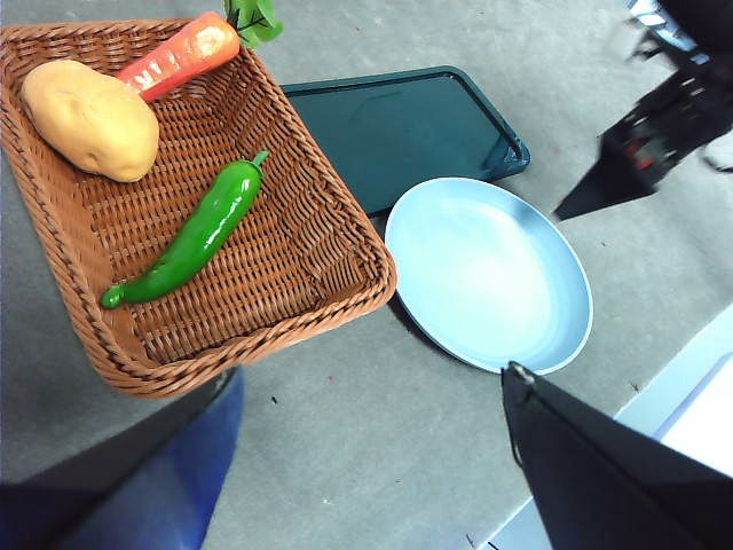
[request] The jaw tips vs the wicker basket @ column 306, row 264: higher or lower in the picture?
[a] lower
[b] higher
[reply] a
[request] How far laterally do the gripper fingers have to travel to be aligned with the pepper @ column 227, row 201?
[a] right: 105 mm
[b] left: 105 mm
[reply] b
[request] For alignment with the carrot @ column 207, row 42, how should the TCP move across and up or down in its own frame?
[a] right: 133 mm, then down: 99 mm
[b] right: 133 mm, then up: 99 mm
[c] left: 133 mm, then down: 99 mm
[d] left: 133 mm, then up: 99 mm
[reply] d
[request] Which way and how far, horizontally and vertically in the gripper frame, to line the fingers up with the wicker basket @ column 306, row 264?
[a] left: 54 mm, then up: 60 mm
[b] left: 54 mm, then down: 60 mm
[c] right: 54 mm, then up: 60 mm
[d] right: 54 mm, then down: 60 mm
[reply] b
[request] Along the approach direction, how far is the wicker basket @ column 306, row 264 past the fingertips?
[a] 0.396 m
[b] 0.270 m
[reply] b
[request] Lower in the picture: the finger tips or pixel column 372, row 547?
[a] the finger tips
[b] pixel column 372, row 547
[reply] b
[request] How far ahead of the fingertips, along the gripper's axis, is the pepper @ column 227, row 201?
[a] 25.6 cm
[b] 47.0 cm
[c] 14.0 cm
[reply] a
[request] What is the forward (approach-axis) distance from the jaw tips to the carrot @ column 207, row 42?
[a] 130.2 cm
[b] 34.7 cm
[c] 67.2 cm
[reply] b
